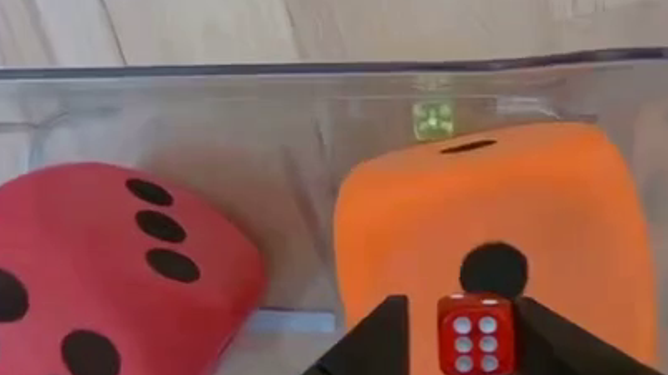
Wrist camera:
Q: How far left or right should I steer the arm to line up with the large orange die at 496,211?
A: 1.0 cm to the right
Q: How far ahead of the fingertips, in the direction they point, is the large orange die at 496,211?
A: 3.3 cm
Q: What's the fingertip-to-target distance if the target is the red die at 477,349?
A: 1.3 cm
